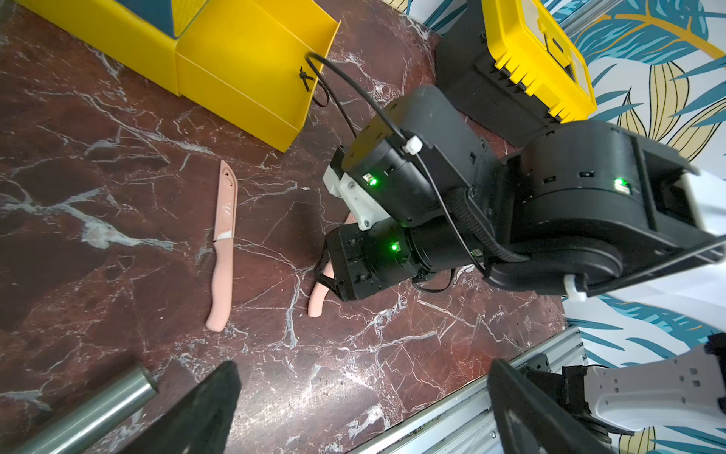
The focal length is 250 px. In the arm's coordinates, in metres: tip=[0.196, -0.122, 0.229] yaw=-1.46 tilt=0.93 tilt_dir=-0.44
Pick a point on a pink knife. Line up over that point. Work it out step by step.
Pink knife: at (217, 319)
Spot straight below the gripper: (245, 328)
Offset right in the picture ≈ -0.028 m
Offset up in the picture ≈ 0.010 m
Picture right, in the arm's axes = (cos(yaw), sin(yaw)) = (cos(-1.46), sin(-1.46)) = (0.111, -0.994)
Picture up, in the arm's axes = (-sin(yaw), cos(yaw)) = (0.994, 0.111)
Move = offset right * picture right + offset up * picture up = -0.028 * (0.111, -0.994) + 0.010 * (0.994, 0.111) = (0.007, 0.029) m
Goal = tip + move = (0.196, -0.122) + (0.007, 0.029) = (0.203, -0.093) m
Distance to move = sqrt(0.007^2 + 0.029^2) = 0.030 m
Lined up before the move (within 0.02 m)? 0.030 >= 0.02, so no
